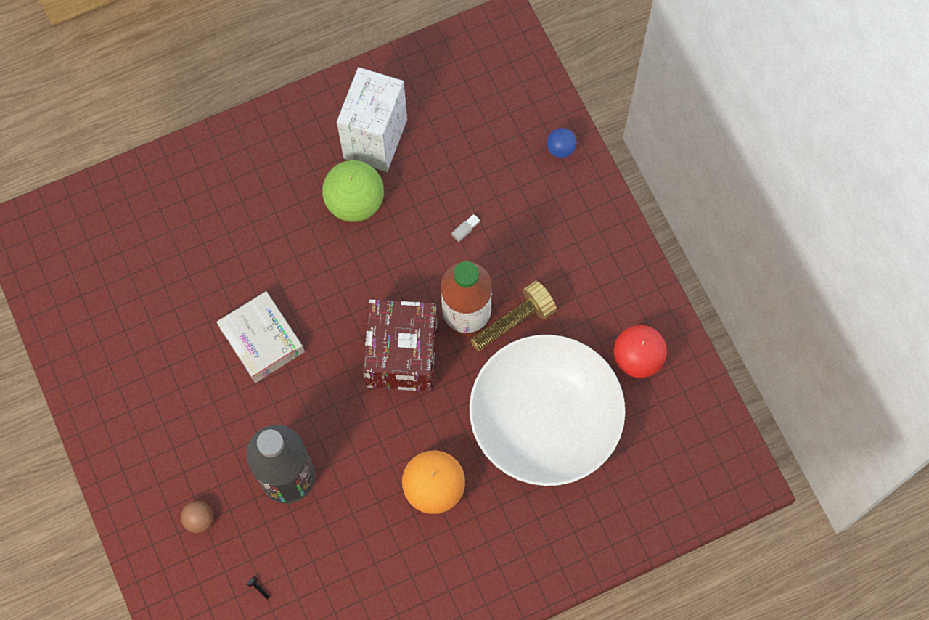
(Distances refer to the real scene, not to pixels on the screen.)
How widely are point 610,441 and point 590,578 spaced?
0.565 feet

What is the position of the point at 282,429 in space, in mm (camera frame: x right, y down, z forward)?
(-215, 141, 1872)

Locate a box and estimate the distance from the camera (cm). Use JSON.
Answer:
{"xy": [372, 119], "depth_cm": 202.3}

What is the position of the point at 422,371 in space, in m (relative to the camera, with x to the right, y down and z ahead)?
(-0.053, 0.076, 1.965)

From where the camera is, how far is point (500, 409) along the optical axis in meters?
2.02

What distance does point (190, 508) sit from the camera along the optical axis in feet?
6.39

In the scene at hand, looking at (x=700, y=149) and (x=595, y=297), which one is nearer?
(x=595, y=297)

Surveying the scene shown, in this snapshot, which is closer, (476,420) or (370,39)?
(476,420)

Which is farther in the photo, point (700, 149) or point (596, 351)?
point (700, 149)

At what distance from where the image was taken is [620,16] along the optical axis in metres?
3.05

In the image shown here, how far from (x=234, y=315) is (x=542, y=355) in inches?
15.71

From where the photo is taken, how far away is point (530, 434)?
2011mm

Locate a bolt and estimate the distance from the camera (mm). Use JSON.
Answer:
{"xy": [257, 586], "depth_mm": 1946}

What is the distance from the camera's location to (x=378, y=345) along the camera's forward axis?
1975 mm

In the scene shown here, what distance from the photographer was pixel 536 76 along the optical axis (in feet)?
7.13

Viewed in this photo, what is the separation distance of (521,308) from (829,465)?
0.82 m

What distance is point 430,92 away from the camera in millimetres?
2166

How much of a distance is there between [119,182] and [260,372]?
342 millimetres

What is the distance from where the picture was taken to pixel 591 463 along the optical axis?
1971 millimetres
